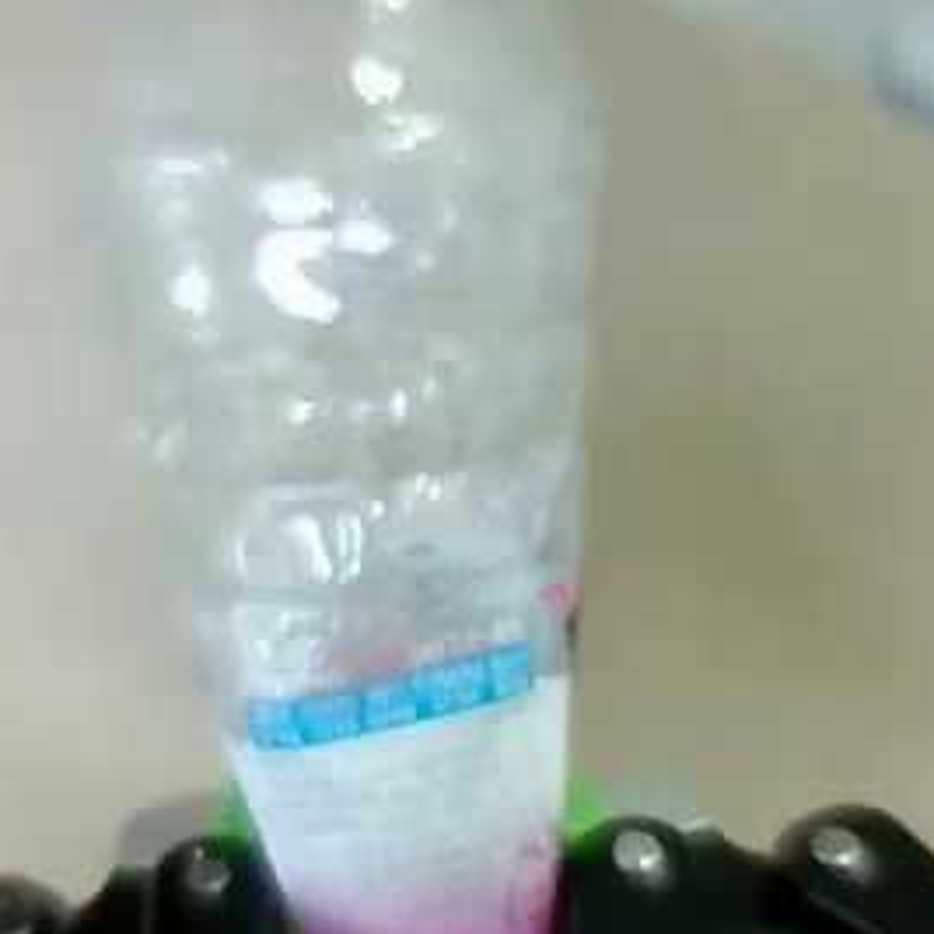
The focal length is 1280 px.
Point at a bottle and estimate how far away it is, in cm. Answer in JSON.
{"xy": [355, 166], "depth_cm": 9.9}
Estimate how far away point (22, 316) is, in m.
0.215
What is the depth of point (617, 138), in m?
0.201
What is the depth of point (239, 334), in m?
0.101
